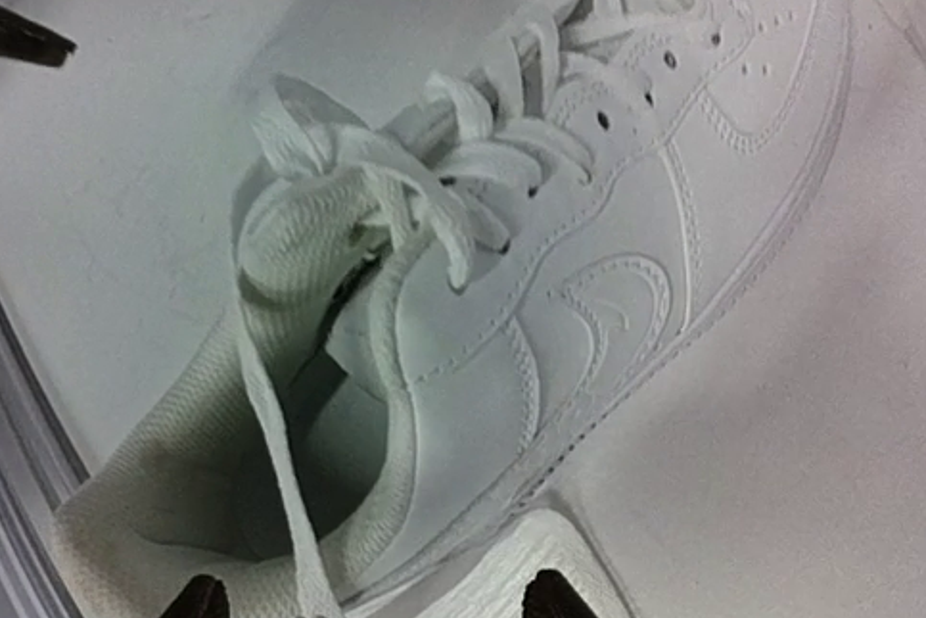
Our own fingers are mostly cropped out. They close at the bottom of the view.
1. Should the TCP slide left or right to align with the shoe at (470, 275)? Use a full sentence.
Compared with the jaws, the shoe at (470, 275) is off to the right.
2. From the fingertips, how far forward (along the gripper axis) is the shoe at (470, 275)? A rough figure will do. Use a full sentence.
The forward distance from the fingertips along the gripper's pointing direction to the shoe at (470, 275) is 0.04 m.
